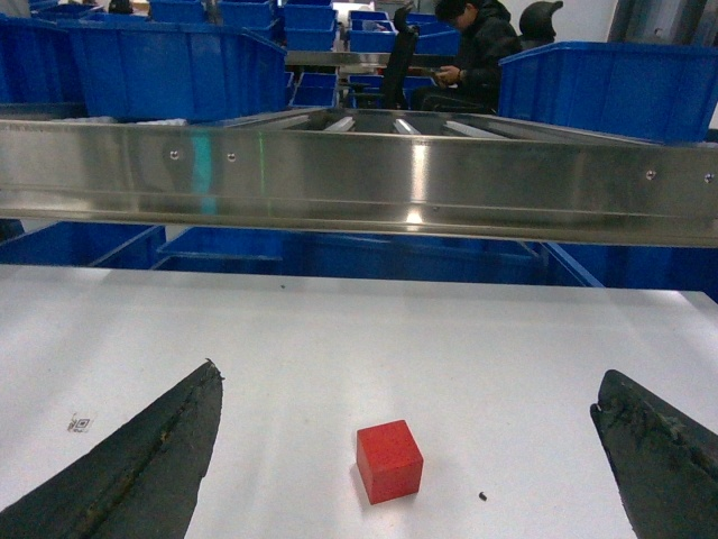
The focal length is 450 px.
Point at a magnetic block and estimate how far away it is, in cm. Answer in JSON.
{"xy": [390, 460], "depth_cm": 28.8}
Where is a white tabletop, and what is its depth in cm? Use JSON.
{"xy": [336, 336], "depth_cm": 45.1}
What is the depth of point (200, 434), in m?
0.09
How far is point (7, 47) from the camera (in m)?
0.81
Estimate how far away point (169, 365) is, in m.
0.41
